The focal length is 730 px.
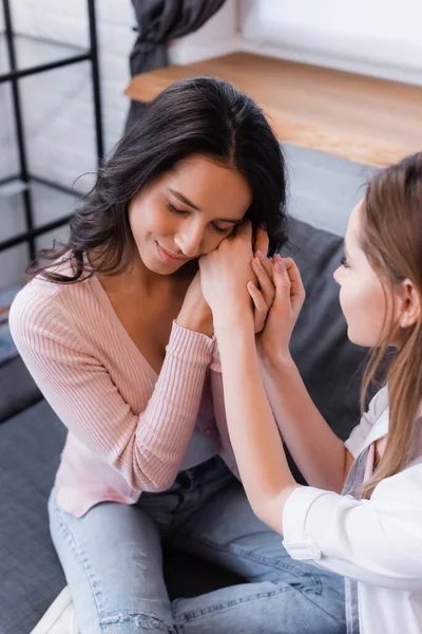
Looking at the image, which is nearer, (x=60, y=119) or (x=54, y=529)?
(x=54, y=529)

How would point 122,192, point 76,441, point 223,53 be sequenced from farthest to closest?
point 223,53, point 76,441, point 122,192

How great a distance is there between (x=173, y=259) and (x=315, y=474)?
43cm

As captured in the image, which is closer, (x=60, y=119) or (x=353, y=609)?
(x=353, y=609)

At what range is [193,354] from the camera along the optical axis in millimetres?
1134

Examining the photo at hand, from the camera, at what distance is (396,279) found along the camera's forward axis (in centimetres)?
87

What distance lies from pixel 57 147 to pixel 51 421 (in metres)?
1.25

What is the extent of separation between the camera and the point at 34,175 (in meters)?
2.61

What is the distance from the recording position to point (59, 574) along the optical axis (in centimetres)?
132

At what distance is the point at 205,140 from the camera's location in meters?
1.00

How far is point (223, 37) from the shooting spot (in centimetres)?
216

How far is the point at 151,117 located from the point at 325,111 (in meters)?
0.81

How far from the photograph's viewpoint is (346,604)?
1.14 metres

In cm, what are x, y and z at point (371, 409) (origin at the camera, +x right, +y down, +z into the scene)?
(26, 15, 118)

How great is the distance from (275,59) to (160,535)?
139 centimetres

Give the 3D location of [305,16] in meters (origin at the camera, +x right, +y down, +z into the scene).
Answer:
(0.25, -0.81, 1.97)

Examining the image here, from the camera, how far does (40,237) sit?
2682 millimetres

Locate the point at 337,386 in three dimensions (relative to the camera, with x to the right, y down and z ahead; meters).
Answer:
(0.25, 0.14, 1.43)

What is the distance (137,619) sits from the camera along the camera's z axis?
43.7 inches

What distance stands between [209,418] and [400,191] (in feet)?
2.04

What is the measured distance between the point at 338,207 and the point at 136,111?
637mm

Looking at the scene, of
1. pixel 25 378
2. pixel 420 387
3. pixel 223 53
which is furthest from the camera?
pixel 223 53

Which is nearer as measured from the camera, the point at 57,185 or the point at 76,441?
the point at 76,441
